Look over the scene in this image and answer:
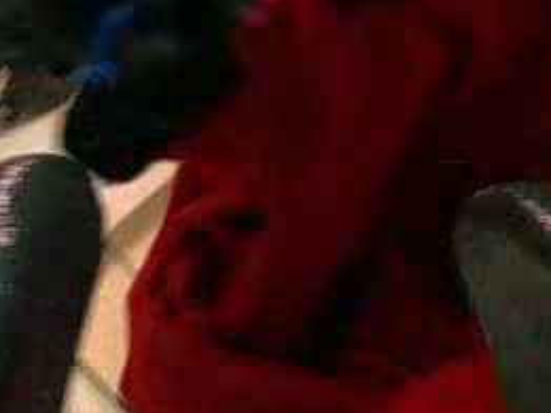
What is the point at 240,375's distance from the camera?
0.223 meters

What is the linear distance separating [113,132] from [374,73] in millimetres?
54

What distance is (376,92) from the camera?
0.169 m

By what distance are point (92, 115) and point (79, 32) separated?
0.018m

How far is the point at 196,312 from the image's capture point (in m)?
0.244

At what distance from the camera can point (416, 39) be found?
16.7 centimetres

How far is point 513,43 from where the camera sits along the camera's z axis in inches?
7.28

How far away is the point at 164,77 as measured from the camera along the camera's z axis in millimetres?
156

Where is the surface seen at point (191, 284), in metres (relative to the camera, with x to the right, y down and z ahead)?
(-0.025, 0.023, 0.254)

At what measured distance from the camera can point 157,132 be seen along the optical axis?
0.176 m

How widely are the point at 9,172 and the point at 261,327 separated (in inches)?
5.40

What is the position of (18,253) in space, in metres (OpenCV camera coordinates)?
(-0.024, 0.004, 0.078)

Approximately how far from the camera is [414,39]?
0.546ft

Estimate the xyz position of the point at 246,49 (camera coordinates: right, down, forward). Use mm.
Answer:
(-5, -27, 150)

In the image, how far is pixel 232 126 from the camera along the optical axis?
0.172m
